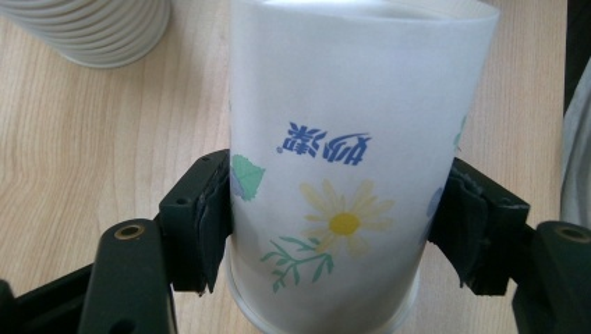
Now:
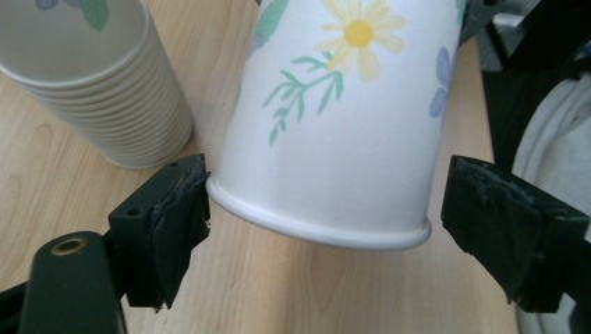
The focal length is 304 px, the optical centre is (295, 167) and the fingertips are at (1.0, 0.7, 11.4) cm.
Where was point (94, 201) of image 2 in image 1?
[55, 110]
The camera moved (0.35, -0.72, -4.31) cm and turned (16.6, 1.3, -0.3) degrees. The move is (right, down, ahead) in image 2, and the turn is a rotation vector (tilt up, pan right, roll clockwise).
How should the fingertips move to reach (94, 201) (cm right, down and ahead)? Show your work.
In image 1: (55, 110)
Lens distortion: small
Corrected for the turn = (55, 110) rotated by (-16.6, -1.3, 0.3) degrees = (47, 197)
Parallax in x = 47 - 94 = -47 px
Pixels from centre = 47 - 295 = -248 px
Depth = (focal length · move right - pixels from centre · move ahead) / parallax = (304 · 0.35 - (-248) · (-4.31)) / (-47) = (106.4 - 1068.88) / (-47) = -962.48 / (-47) = 20.5 cm
Right of the camera = (x - centre x) · depth / focal length = (94 - 295) · 20.5 / 304 = -13.6 cm
Down from the camera = (y - centre y) · depth / focal length = (201 - 167) · 20.5 / 304 = 2.3 cm
Offset = (right, down, depth) - fingertips = (-13.6, 2.3, 20.5) - (1.0, 0.7, 11.4) = (-14.6, 1.6, 9.1) cm
Is that point where the fingertips would close? no
